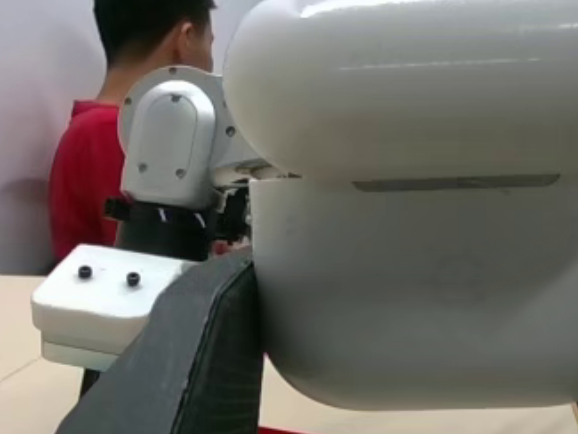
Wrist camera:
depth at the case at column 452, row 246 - 8.5cm.
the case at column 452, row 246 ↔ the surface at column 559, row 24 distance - 2.9cm.
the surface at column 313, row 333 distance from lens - 9.0cm.
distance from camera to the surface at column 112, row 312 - 28.7cm.
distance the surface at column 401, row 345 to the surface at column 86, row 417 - 3.9cm.
